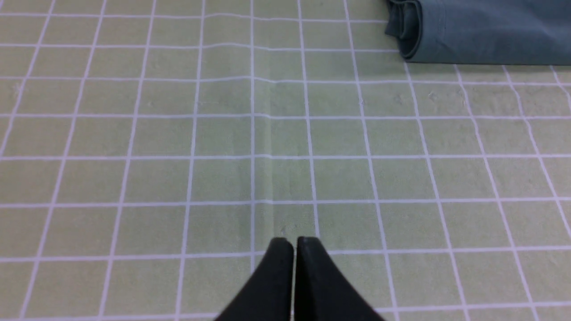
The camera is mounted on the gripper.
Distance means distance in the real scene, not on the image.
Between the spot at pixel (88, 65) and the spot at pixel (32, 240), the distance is 16 cm.
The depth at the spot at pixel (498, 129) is 34 cm.
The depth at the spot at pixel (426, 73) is 37 cm.
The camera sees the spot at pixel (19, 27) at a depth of 37 cm.
